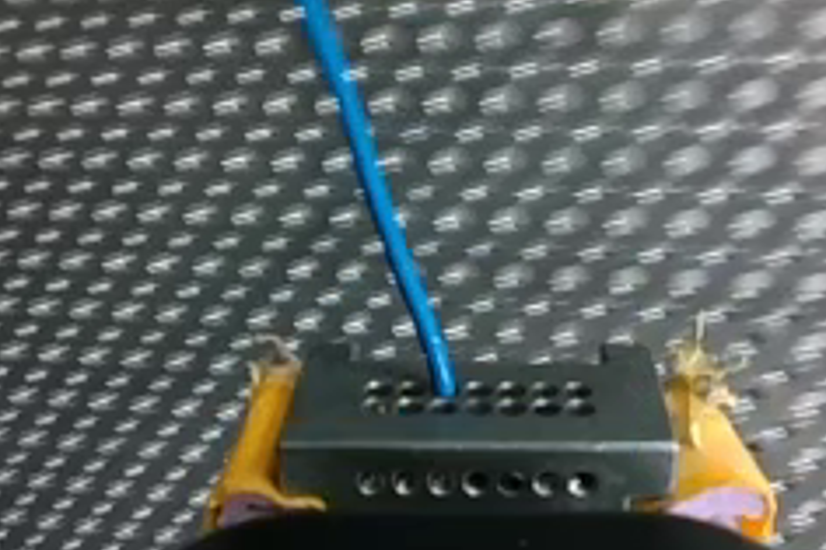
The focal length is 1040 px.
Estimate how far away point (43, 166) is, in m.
0.411
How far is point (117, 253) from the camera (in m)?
0.414
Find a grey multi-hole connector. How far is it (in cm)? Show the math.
Pixel: (551, 439)
Opposite edges: (288, 427), (670, 427)
Size in the image = 670 - 288 = 382 px
True size ≈ 4.4 cm
Depth = focal length · true size / size in the image = 1040 · 4.4 / 382 = 12.0 cm
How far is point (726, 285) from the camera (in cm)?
34.4
